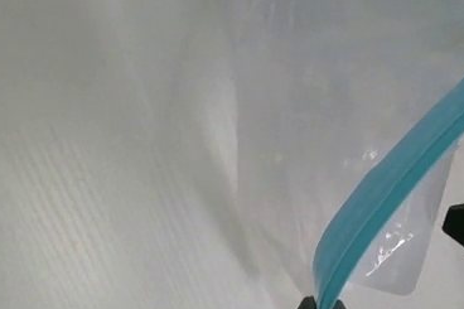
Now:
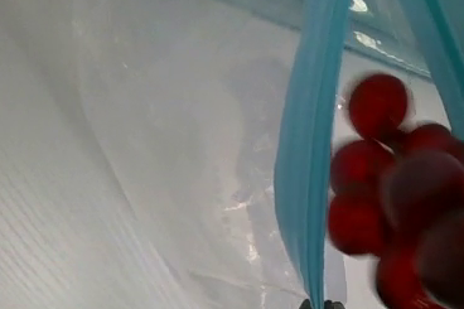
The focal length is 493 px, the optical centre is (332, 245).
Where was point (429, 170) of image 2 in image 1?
moved
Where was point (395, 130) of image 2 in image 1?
moved
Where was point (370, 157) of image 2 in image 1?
moved
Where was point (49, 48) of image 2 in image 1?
out of view
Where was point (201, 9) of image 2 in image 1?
out of view
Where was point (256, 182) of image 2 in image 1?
[370, 103]
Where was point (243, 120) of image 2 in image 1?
[370, 37]
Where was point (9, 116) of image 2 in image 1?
out of view
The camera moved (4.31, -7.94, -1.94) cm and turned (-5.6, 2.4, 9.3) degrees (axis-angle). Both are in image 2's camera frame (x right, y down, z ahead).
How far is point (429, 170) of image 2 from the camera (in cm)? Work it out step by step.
In image 1: it moved, so can't triangulate
Estimated depth ≈ 11.6 cm
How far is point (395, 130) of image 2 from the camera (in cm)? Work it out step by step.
In image 1: it moved, so can't triangulate
Estimated depth ≈ 14.5 cm
